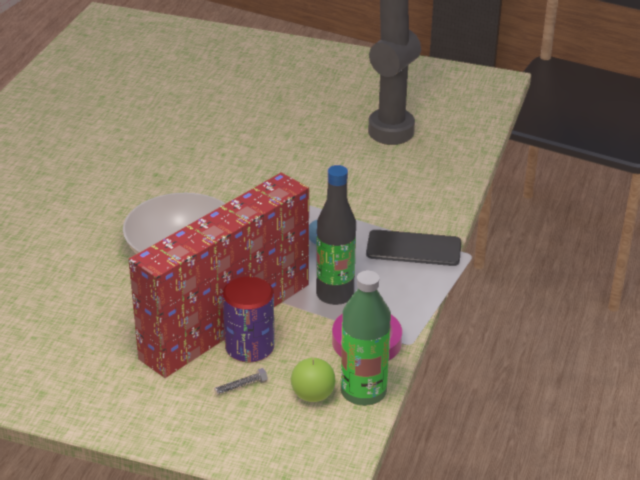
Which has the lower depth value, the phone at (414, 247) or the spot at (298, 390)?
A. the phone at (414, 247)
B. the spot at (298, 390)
B
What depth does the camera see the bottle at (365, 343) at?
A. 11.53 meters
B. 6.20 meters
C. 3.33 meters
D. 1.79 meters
D
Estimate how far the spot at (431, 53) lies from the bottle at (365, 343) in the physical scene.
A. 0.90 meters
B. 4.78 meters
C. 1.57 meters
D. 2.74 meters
D
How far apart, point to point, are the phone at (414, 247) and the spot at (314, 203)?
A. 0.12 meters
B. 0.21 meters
B
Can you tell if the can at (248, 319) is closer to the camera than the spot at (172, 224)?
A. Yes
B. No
A
